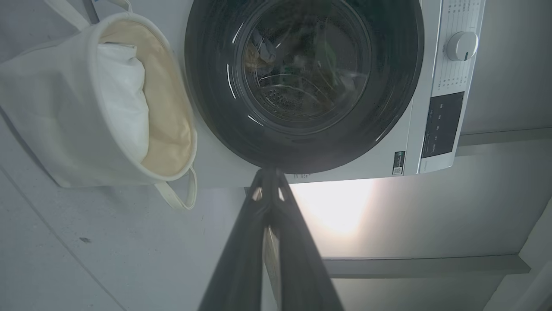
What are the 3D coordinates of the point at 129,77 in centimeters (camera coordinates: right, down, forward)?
(-32.4, -16.3, 46.6)

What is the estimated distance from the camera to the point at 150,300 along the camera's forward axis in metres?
0.63

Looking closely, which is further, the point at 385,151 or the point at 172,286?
the point at 172,286

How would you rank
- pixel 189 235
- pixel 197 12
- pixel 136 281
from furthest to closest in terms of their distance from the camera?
pixel 189 235 → pixel 136 281 → pixel 197 12

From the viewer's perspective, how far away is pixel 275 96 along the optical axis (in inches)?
20.96

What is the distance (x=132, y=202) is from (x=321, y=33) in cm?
65.6

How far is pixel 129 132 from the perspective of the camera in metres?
0.48

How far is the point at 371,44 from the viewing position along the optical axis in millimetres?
430

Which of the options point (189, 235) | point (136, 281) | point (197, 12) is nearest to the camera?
point (197, 12)

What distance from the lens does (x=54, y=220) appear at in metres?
0.40

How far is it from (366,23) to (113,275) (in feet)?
2.69

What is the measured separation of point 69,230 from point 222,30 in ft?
1.72

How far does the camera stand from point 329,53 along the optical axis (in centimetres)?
47.1

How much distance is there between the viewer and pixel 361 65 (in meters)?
0.45

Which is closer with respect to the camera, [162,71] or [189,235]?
[162,71]

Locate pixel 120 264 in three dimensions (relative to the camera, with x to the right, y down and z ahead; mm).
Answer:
(-399, 297, 534)

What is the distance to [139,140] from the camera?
20.00 inches

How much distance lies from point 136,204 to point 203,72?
0.43 metres

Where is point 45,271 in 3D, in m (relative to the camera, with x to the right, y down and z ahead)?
(-0.433, 0.230, 0.372)

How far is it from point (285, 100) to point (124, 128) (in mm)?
378

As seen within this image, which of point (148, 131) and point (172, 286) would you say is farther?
point (172, 286)

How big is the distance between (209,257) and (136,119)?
30.26 inches

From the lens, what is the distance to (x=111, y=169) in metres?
0.37
